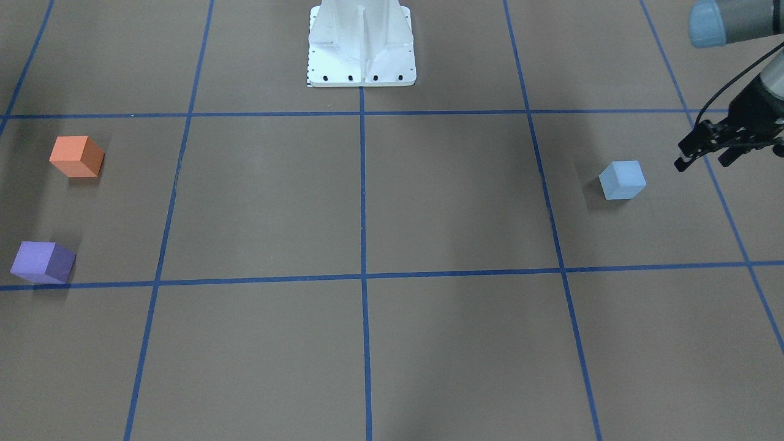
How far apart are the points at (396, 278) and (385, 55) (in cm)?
57.4
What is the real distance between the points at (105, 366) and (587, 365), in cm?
86.7
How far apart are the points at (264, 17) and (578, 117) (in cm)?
84.1
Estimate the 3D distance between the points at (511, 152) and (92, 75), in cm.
100.2
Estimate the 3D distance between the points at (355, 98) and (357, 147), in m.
0.14
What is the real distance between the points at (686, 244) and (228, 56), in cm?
113.4
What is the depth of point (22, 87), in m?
0.97
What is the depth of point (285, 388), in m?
0.75
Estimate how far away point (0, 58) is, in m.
1.01
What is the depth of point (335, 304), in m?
0.81
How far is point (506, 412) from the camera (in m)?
0.74
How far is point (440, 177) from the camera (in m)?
0.93
